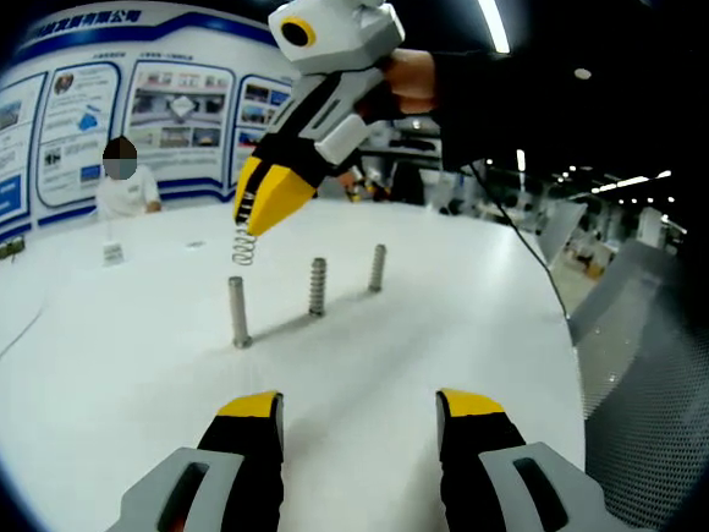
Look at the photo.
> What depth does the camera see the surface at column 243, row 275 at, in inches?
12.7
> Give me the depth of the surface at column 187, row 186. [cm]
172.7
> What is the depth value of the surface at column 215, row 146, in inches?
70.4
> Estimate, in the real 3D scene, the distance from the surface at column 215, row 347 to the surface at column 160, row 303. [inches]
4.3
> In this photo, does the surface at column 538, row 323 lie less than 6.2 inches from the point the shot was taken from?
No
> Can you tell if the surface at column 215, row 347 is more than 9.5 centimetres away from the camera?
Yes
